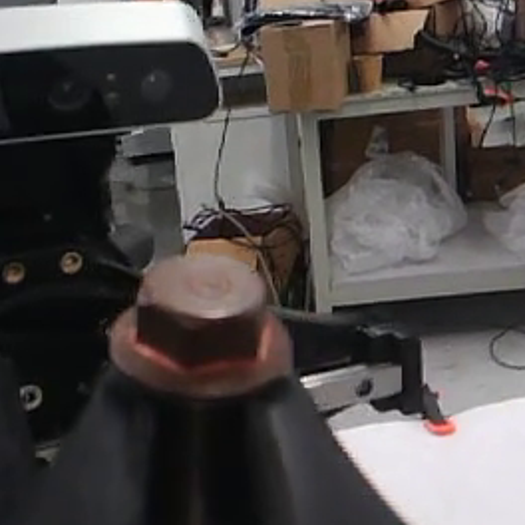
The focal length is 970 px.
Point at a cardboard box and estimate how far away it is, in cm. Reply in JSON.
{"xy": [303, 54], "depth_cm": 207.6}
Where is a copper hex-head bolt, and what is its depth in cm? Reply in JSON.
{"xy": [201, 337], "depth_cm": 9.7}
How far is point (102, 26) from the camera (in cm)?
18.9
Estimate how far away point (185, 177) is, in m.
2.68
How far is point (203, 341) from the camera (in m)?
0.10
